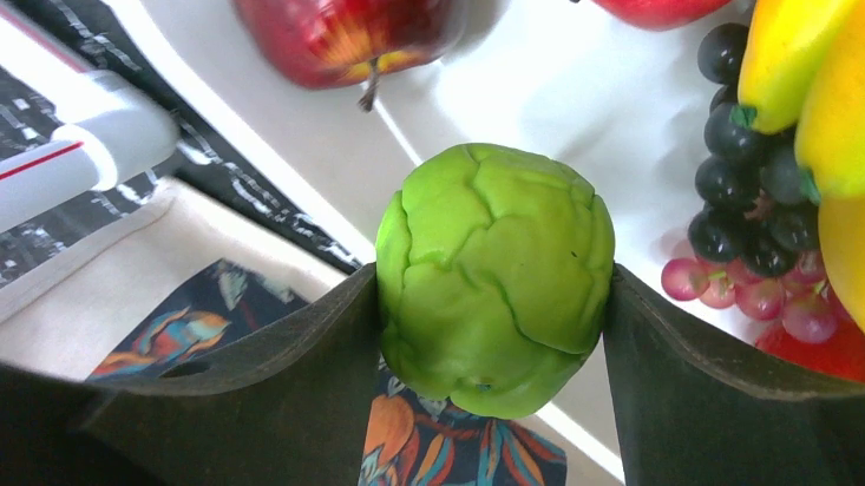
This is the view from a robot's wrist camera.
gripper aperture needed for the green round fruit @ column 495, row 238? 5.7 cm
